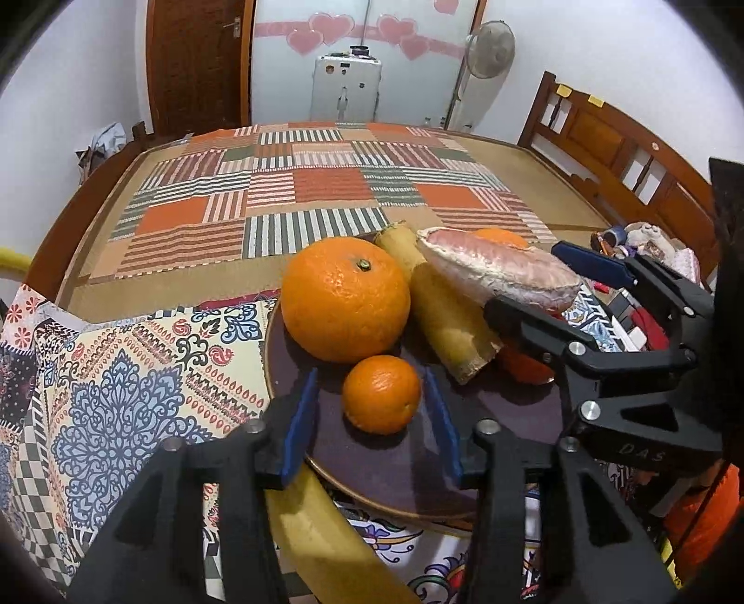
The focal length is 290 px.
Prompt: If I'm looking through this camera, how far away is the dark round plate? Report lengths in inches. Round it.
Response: roughly 4 inches

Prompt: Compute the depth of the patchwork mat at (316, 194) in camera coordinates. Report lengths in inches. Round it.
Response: roughly 24 inches

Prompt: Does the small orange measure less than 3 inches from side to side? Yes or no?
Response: yes

